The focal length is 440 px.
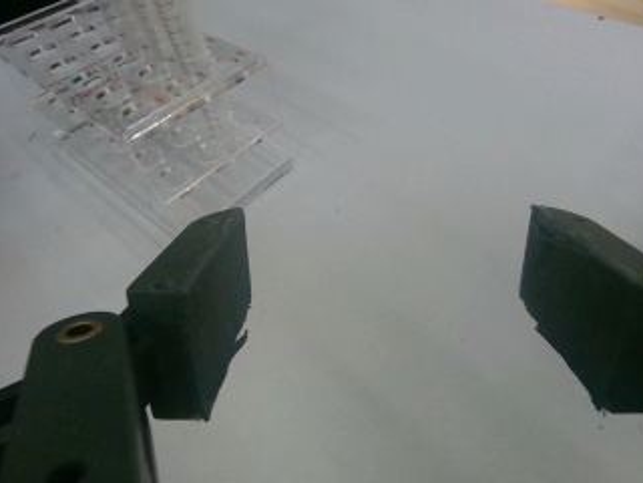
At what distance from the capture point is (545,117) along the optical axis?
269 mm

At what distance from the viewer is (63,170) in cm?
29.4

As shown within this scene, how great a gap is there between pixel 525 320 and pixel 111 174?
0.254 m

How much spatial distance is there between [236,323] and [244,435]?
10.1 cm

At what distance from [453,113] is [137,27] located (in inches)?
7.52

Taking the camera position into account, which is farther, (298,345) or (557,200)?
(557,200)

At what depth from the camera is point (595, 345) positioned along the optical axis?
7.6 cm

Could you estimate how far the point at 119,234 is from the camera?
252mm

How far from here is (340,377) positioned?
18.5 centimetres

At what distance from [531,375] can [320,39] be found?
305 millimetres

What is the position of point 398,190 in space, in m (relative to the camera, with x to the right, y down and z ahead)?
(0.044, -0.029, 0.246)

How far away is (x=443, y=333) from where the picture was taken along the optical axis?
0.190 meters

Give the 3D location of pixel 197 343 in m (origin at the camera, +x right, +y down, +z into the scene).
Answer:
(-0.020, 0.017, 0.074)

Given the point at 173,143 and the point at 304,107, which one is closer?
the point at 173,143

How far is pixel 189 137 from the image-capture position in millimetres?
248

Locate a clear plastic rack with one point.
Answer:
(179, 129)

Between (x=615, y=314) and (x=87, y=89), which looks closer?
(x=615, y=314)

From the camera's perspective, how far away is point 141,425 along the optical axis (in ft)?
0.179
